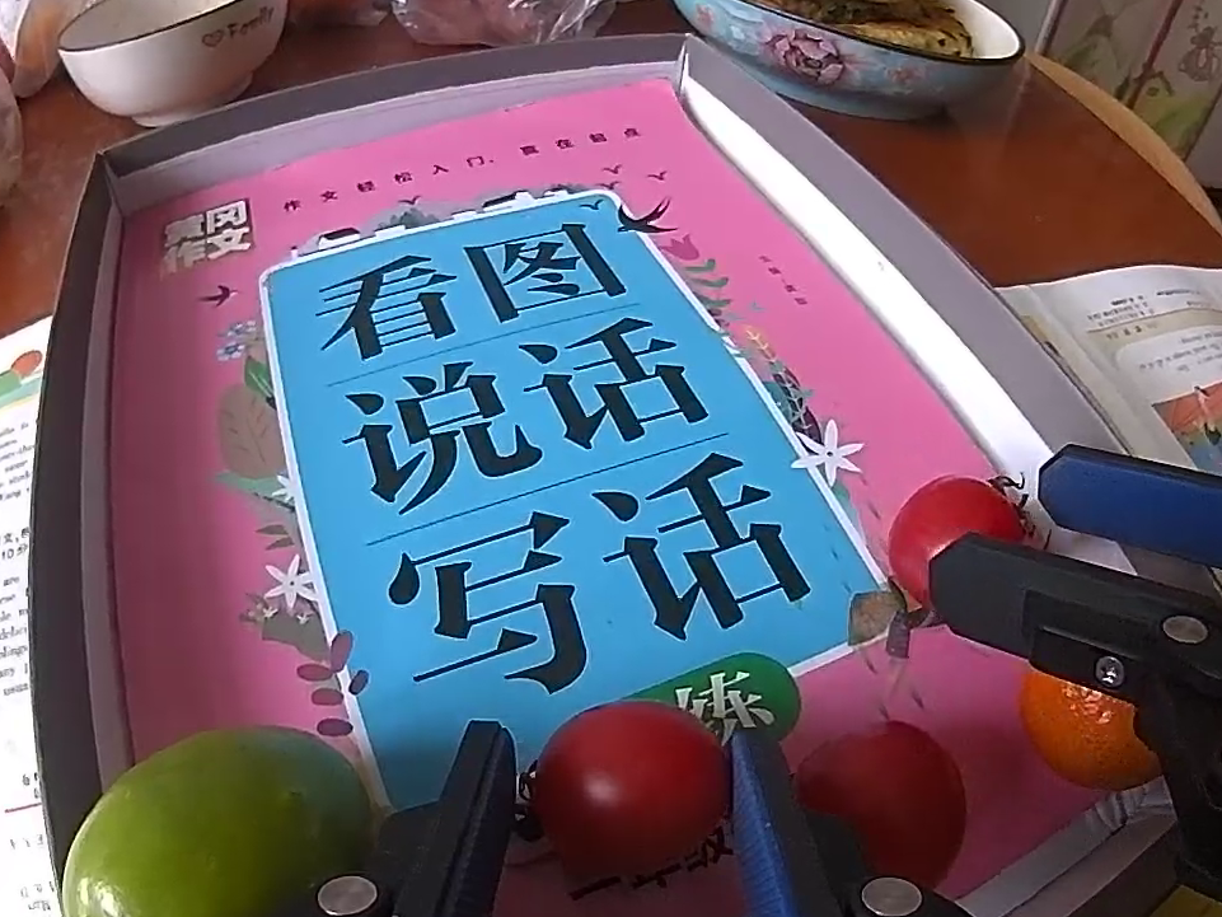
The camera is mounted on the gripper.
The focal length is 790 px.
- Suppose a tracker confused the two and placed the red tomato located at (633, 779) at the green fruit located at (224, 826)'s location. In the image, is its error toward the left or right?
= left
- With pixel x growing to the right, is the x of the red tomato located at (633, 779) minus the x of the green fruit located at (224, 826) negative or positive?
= positive
